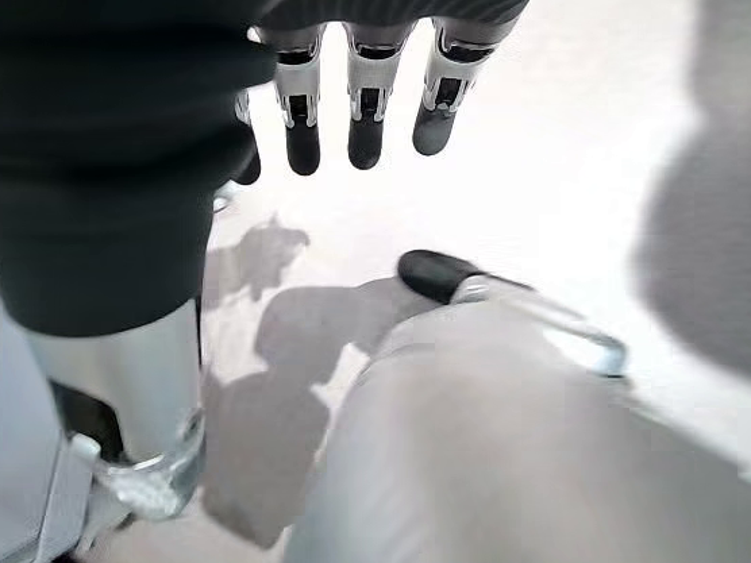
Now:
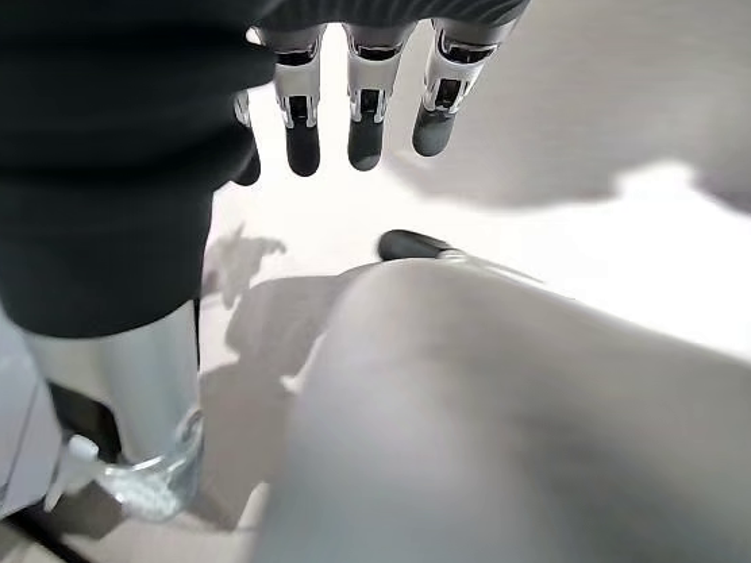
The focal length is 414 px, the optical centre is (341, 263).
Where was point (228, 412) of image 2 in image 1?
[258, 423]
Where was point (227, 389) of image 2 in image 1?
[256, 400]
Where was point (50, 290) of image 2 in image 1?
on the gripper
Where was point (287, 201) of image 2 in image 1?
[302, 210]
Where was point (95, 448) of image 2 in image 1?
on the gripper
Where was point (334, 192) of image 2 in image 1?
[350, 198]
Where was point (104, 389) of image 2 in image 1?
on the gripper
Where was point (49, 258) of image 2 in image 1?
on the gripper
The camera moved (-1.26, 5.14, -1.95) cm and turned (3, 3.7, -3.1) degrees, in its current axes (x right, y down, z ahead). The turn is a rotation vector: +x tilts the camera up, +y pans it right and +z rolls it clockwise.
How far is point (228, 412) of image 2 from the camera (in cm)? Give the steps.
Match in image 1: (258, 423)
Lens distortion: small
With the camera's turn undone = (258, 423) rotated by (-3, -3.7, 3.1) degrees = (218, 446)
Disparity in y = 446 - 412 = 34 px
Pixels from centre = 446 - 263 = 183 px
Depth = (focal length · move down - pixels from centre · move ahead) / disparity = (414 · 5.14 - 183 · (-1.95)) / 34 = (2127.96 - (-356.85)) / 34 = 2484.81 / 34 = 73.1 cm
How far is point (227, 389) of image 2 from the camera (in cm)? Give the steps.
Match in image 1: (256, 400)
Lens distortion: small
With the camera's turn undone = (256, 400) rotated by (-3, -3.7, 3.1) degrees = (218, 421)
Disparity in y = 421 - 389 = 32 px
Pixels from centre = 421 - 263 = 158 px
Depth = (focal length · move down - pixels from centre · move ahead) / disparity = (414 · 5.14 - 158 · (-1.95)) / 32 = (2127.96 - (-308.1)) / 32 = 2436.06 / 32 = 76.1 cm
